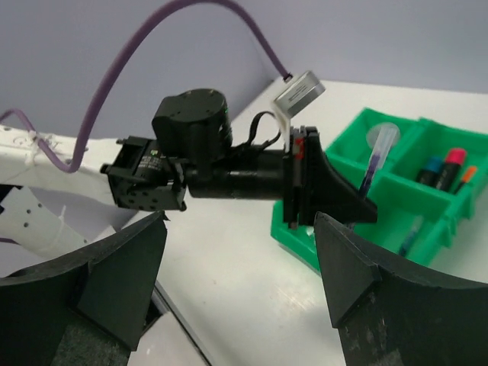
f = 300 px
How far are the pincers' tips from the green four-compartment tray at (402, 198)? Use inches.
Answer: About 15.6 in.
